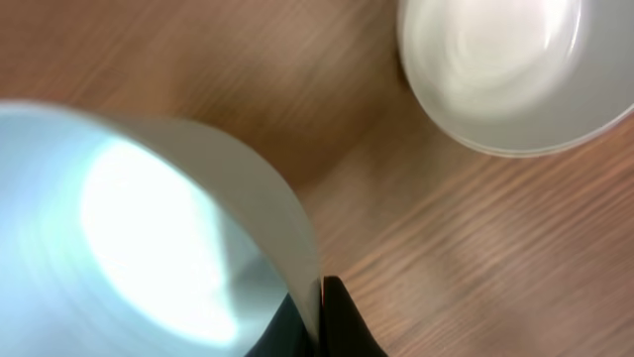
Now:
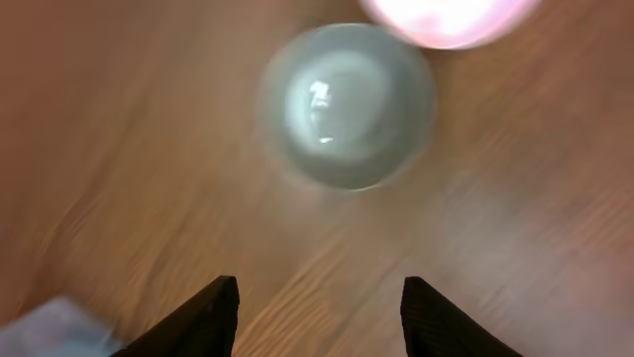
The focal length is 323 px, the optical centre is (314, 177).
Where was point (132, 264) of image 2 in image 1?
hidden
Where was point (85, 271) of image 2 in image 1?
hidden
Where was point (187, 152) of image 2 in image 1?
[241, 67]
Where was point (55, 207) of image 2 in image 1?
hidden
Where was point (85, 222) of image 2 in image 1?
hidden
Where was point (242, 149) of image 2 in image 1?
[323, 75]
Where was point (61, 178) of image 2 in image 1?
[45, 79]
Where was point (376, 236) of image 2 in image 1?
[483, 229]
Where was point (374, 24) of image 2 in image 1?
out of view
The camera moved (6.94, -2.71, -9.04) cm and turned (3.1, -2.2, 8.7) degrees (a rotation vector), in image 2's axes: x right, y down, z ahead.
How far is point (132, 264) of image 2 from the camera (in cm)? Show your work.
In image 1: hidden, so can't triangulate
Depth by eye ≈ 32.7 cm
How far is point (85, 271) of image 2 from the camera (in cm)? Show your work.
In image 1: hidden, so can't triangulate
Depth by eye ≈ 33.2 cm
